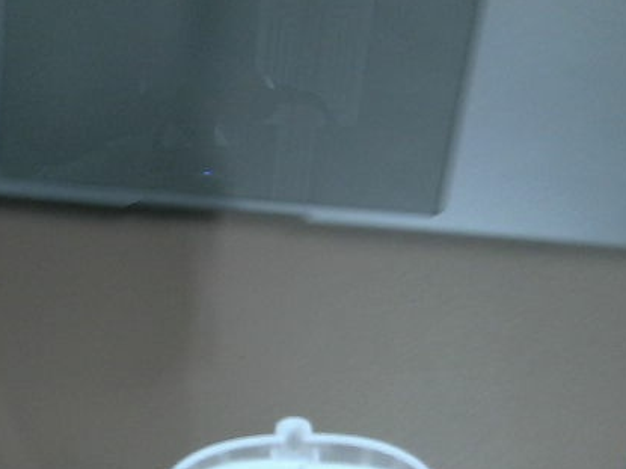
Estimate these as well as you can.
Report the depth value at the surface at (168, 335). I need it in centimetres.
approx. 22.3 cm
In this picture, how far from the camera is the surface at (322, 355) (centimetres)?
approx. 23.3 cm
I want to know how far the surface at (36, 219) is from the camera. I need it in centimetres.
approx. 20.8 cm
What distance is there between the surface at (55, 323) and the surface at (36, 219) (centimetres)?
approx. 3.4 cm
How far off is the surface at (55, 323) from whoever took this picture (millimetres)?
approx. 215 mm
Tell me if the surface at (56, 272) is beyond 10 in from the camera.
no
